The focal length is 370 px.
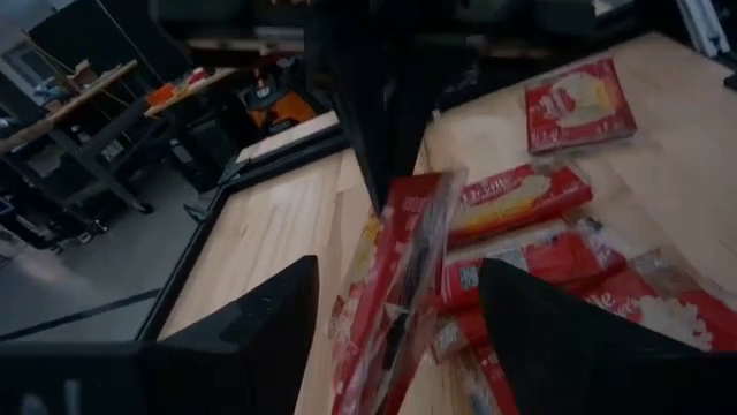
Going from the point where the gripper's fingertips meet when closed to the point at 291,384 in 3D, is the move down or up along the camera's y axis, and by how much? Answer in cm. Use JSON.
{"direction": "down", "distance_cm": 1.9}

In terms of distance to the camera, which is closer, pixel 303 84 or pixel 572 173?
pixel 572 173

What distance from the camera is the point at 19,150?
3217mm

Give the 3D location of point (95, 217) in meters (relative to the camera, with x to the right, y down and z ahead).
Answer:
(-2.765, 0.062, 3.697)

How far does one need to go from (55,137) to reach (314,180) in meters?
3.55

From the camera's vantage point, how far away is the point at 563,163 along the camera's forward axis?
396 millimetres

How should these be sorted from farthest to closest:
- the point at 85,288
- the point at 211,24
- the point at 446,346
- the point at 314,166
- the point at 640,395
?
the point at 85,288, the point at 314,166, the point at 446,346, the point at 211,24, the point at 640,395

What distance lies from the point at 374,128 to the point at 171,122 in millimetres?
3577

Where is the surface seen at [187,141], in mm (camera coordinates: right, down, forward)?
(-1476, -560, 2978)

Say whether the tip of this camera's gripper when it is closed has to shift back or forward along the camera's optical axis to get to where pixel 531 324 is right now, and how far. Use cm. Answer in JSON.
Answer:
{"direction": "back", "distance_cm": 3.2}

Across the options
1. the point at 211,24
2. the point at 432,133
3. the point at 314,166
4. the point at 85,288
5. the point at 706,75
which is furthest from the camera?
the point at 85,288

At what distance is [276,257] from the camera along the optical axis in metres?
0.50

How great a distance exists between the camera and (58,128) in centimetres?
307.3

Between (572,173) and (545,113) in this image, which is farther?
(545,113)

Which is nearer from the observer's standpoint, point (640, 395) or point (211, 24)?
point (640, 395)

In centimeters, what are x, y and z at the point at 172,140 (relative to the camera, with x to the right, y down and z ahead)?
(-163.2, -58.2, 304.2)

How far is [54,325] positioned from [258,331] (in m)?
3.54

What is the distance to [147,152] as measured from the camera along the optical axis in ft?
13.12

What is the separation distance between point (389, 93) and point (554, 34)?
0.243 ft

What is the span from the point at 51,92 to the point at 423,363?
15.439 ft

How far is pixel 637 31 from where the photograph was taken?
507mm

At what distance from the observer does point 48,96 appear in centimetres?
355.8

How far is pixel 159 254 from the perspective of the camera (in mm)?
2769

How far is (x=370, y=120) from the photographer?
0.519ft

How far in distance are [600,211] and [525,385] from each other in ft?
1.01

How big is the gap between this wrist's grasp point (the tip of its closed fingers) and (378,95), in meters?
0.08

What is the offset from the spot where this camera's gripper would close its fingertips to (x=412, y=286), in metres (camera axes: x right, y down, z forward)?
(0.003, 0.005, 0.010)
